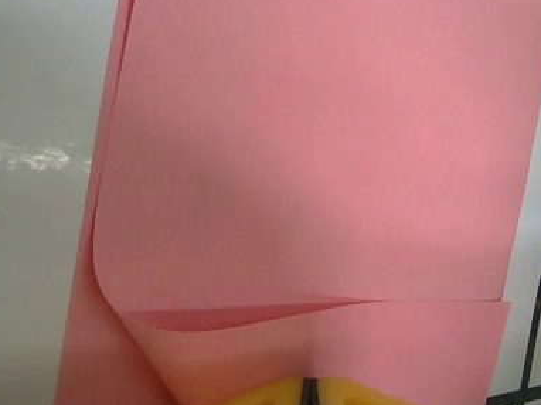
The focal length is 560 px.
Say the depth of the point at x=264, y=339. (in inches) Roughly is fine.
3 in

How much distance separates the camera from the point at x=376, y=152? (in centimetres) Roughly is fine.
10 cm

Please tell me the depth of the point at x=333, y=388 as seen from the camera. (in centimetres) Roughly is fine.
8 cm

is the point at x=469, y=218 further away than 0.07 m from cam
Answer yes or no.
Yes

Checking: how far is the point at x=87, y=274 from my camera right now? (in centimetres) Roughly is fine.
7 cm

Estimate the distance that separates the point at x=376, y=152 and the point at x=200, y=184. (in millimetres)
34 mm

